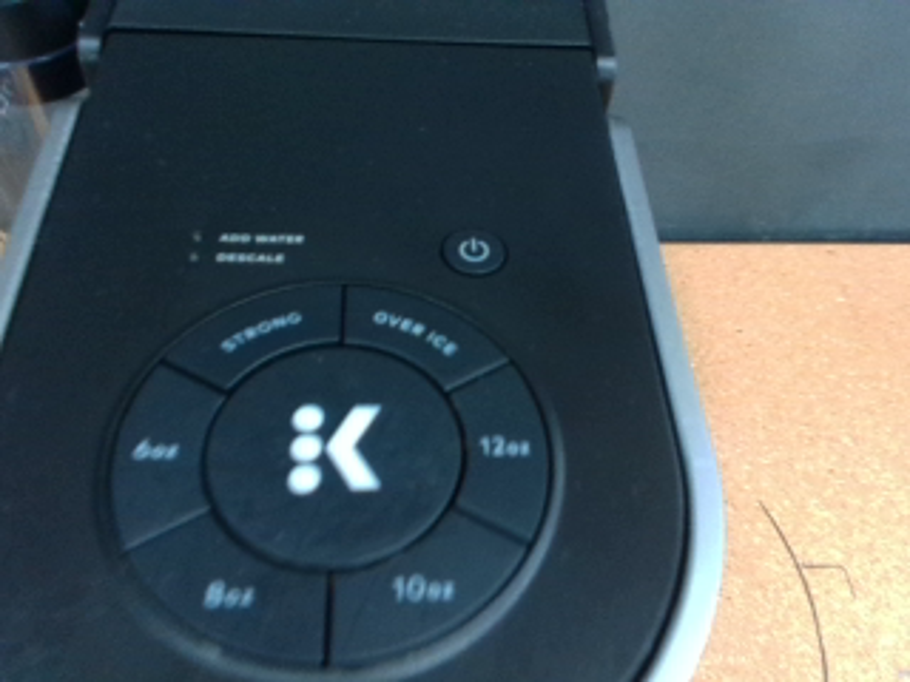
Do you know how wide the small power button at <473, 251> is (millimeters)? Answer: 11
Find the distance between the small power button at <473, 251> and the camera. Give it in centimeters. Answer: 15.9
